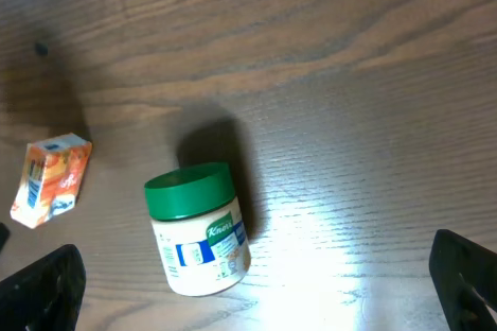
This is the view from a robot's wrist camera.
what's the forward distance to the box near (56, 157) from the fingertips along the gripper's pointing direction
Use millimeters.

approximately 177 mm

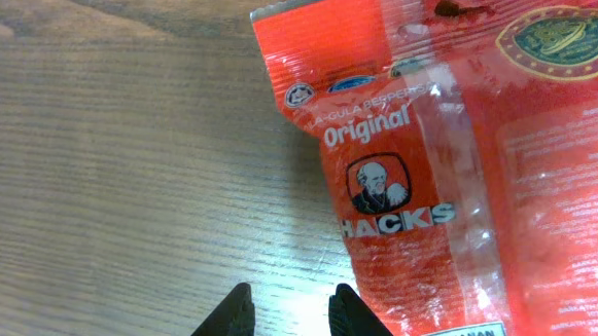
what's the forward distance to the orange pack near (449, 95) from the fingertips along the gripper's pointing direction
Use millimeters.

approximately 17 mm

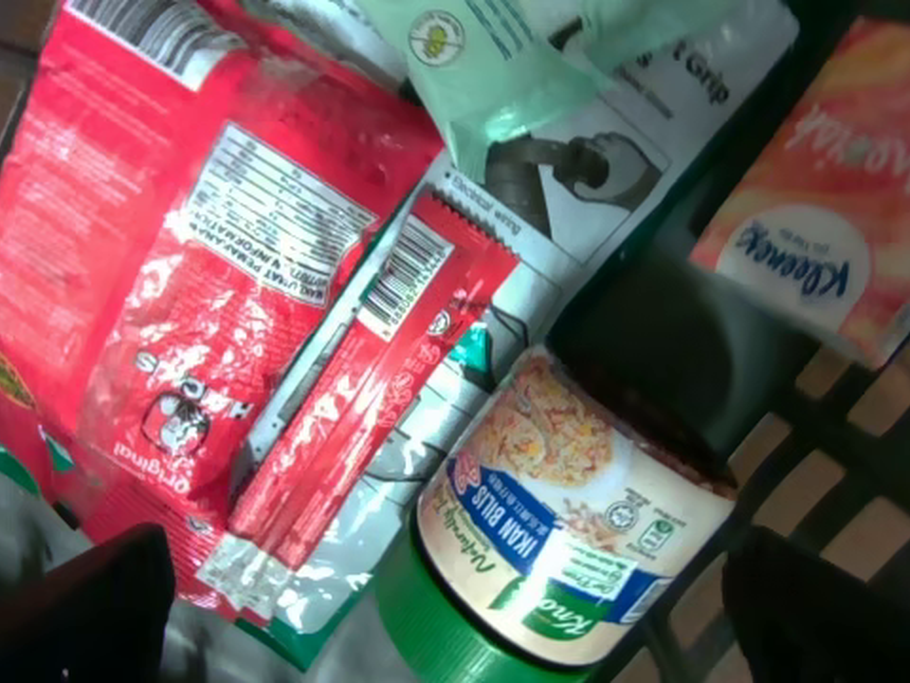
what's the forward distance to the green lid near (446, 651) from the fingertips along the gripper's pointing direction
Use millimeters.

approximately 31 mm

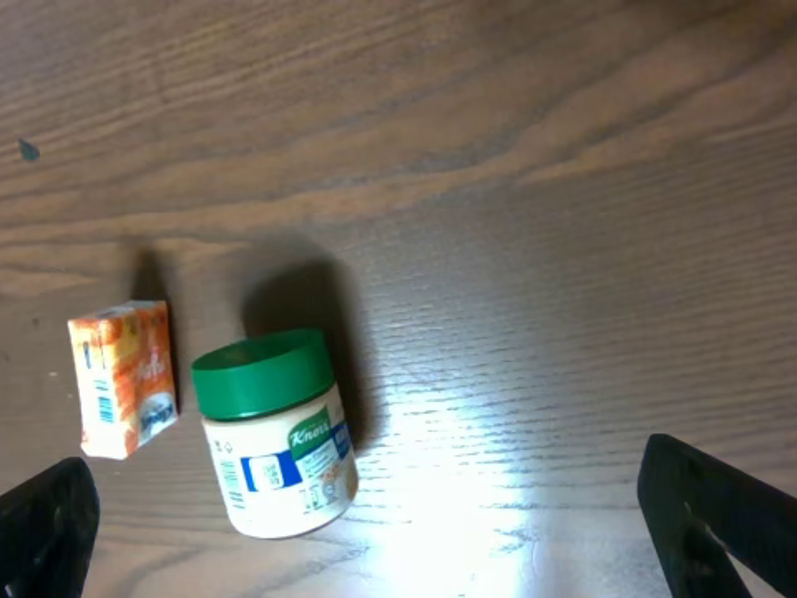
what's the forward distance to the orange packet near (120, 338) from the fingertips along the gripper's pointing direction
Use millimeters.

approximately 169 mm

